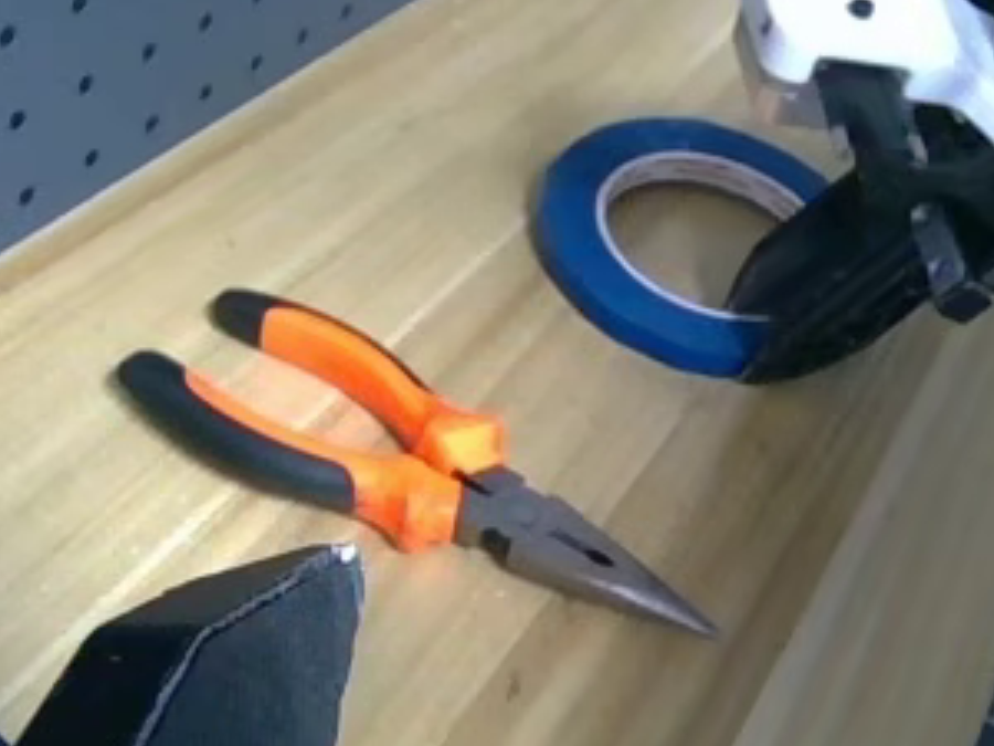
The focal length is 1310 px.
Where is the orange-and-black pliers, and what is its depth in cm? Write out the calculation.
Pixel: (448, 492)
Edge pixels: (396, 540), (461, 410)
Apparent size = sqrt((461 - 396)^2 + (540 - 410)^2) = 145 px
True size: about 3.7 cm
Depth = focal length * true size / apparent size = 1310 * 3.7 / 145 = 33.4 cm
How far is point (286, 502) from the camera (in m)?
0.312
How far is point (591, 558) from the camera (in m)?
0.319
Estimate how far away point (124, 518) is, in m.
0.296
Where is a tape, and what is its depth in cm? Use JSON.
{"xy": [604, 167], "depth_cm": 42.1}
